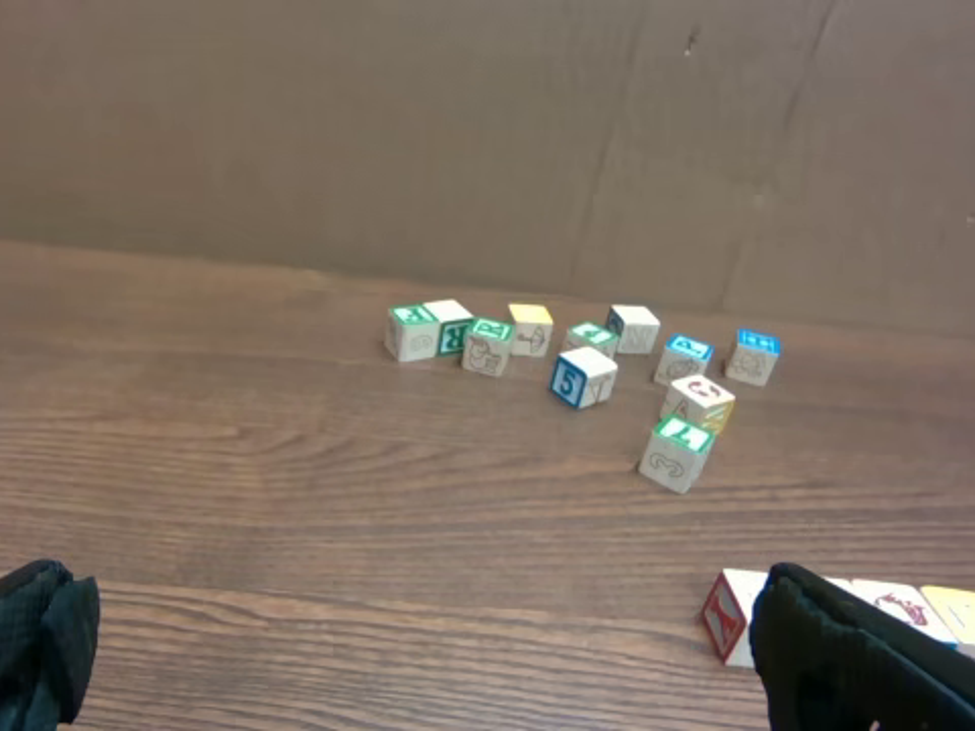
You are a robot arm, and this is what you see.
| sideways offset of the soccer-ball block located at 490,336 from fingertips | 0.064 meters right. |
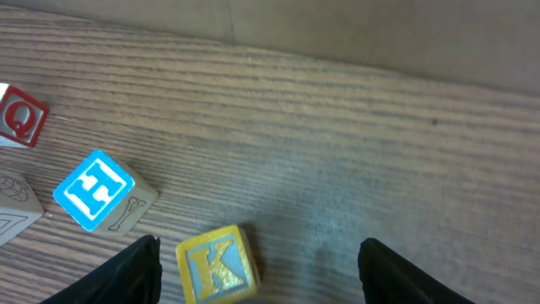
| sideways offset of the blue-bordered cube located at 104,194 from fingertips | 0.078 meters left. |
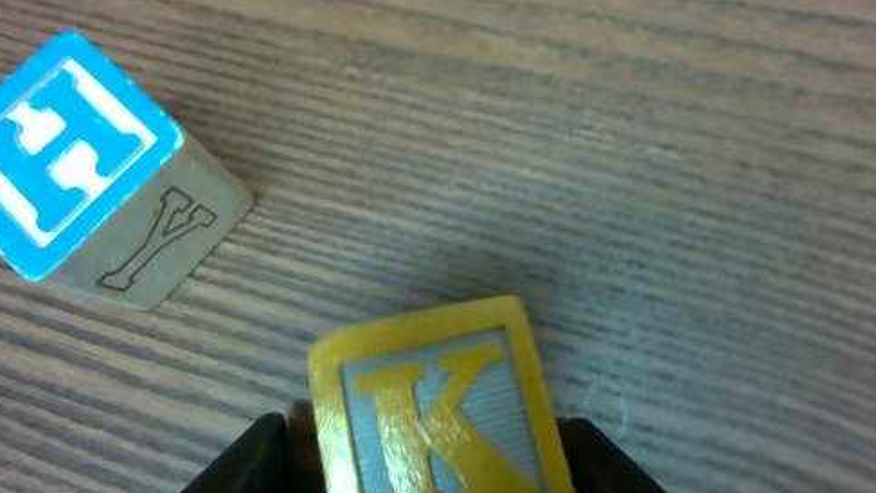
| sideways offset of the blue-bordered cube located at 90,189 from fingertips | 0.051 meters left. |
